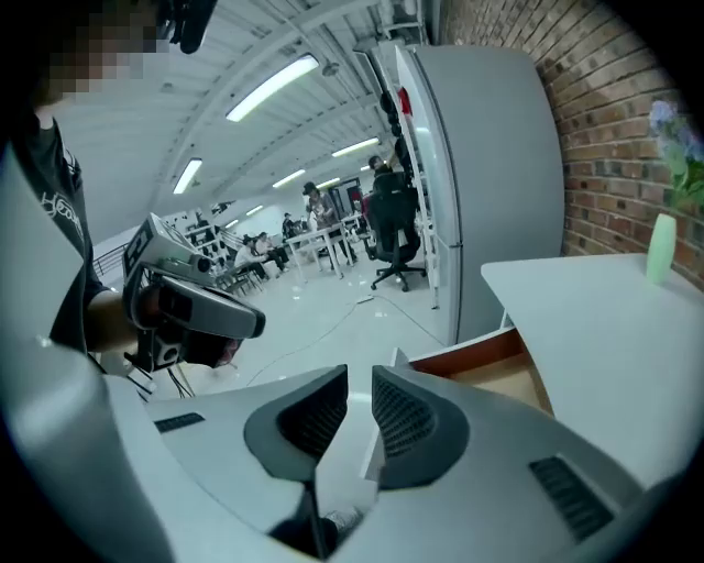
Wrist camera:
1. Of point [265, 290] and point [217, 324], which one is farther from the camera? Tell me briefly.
That's point [265, 290].
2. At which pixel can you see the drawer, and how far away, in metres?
[497, 371], 0.31 m
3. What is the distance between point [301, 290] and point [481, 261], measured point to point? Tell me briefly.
Best guess: 2.40 m.
